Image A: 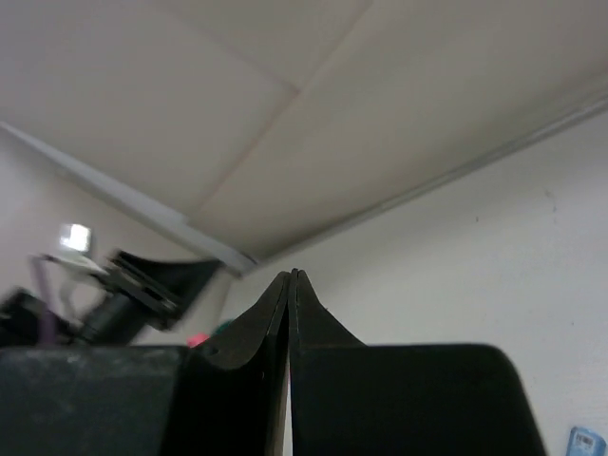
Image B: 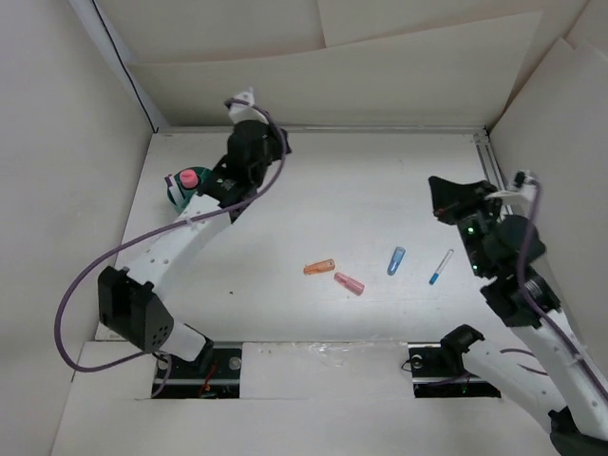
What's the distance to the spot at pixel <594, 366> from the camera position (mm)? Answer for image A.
~394 millimeters
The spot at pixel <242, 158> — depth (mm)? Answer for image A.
~812 millimeters
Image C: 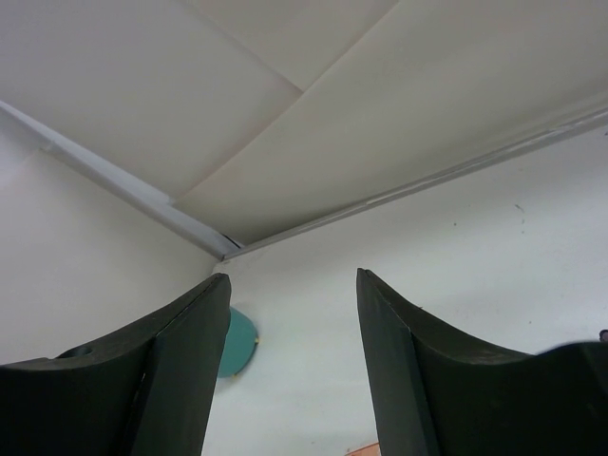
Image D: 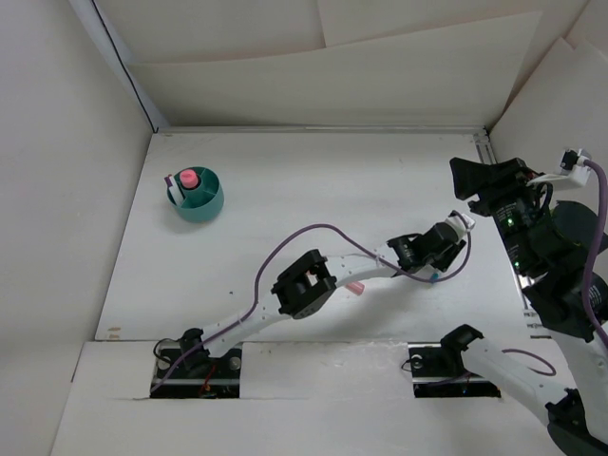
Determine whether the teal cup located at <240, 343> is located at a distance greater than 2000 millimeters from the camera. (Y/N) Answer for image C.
N
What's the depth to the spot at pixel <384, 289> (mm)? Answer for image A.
~668 millimeters
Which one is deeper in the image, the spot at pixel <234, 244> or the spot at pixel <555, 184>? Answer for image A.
The spot at pixel <234, 244>
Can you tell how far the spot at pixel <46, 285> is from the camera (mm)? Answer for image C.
~811 millimeters
